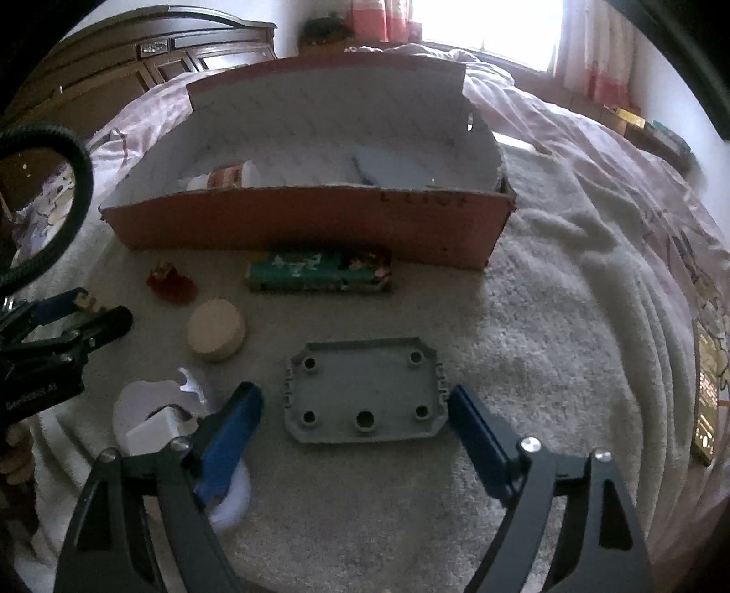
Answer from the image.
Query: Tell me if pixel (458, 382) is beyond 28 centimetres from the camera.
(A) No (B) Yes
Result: (A)
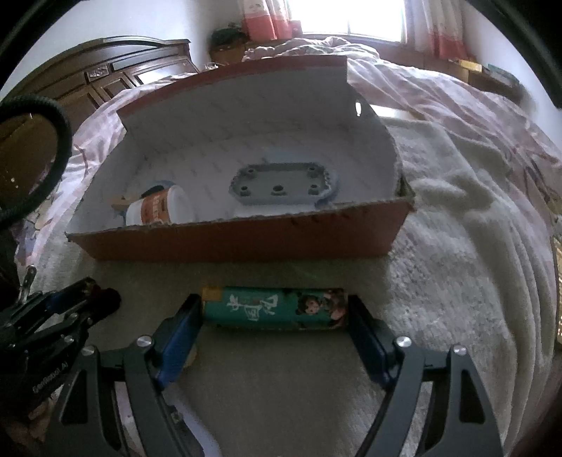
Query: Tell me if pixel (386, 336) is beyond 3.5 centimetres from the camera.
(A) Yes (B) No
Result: (A)
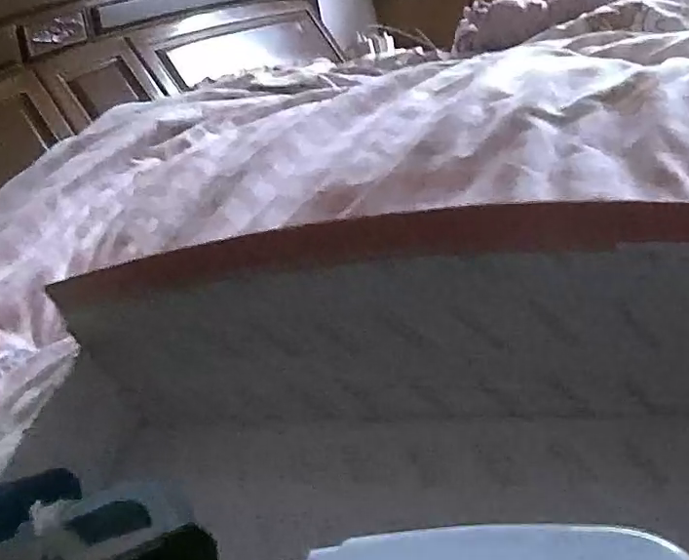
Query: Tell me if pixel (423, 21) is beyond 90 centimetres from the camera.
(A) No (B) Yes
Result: (B)
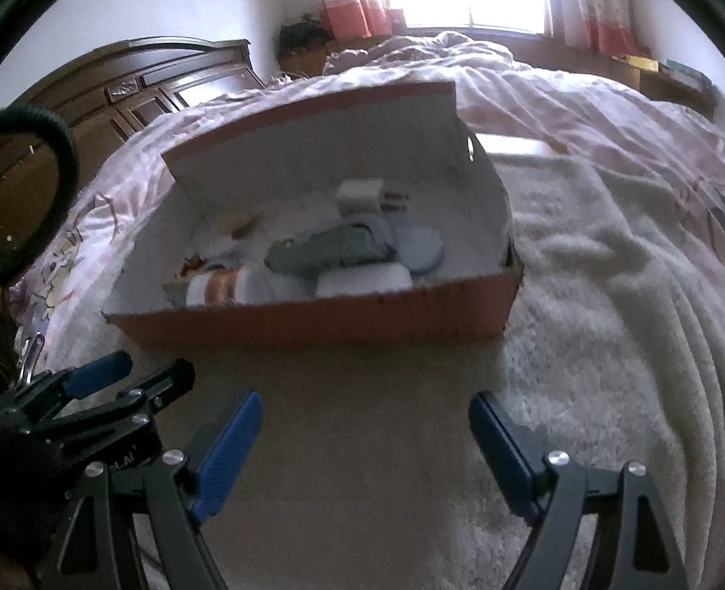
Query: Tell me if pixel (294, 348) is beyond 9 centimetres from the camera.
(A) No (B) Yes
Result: (B)
